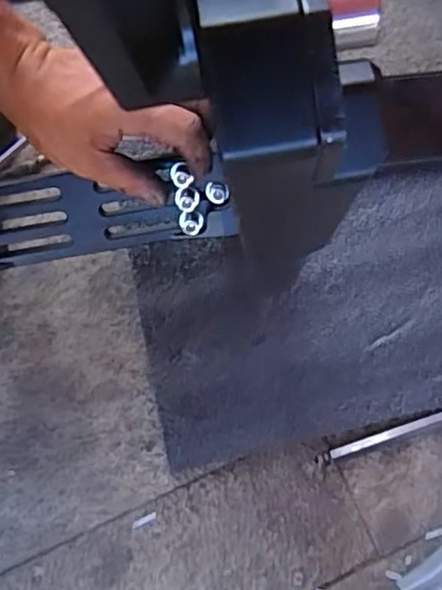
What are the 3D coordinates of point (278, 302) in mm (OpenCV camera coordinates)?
(43, 4, 511)

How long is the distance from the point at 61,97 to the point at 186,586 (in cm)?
33.9

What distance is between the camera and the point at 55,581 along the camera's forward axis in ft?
1.671

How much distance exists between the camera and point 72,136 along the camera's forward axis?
39.9 cm

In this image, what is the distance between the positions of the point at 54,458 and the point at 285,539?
0.571 feet

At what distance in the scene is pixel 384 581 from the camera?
495mm

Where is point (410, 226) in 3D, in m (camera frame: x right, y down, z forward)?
(0.146, -0.053, 0.514)

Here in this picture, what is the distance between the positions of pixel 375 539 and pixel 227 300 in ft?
0.645

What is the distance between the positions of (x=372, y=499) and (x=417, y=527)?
3.6 centimetres

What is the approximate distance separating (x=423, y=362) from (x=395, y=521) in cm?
11.2

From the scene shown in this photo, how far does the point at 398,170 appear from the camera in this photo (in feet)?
1.697

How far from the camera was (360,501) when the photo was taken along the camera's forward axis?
50.2cm

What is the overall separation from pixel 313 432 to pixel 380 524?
0.262 ft

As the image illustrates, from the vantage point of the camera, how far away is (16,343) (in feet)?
1.738

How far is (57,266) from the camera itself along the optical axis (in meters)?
0.537

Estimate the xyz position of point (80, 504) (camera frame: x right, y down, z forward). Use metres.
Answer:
(-0.097, 0.144, 0.514)

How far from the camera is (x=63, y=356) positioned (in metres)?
0.527

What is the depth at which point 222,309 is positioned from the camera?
51.1cm
